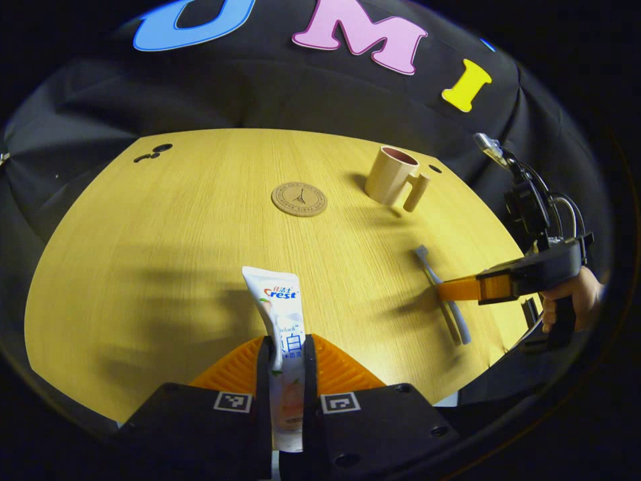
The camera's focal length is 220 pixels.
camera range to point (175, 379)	0.122 metres
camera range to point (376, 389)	0.068 metres
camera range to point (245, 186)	0.332 metres
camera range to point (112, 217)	0.213 metres
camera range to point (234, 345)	0.168 metres
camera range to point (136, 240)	0.206 metres
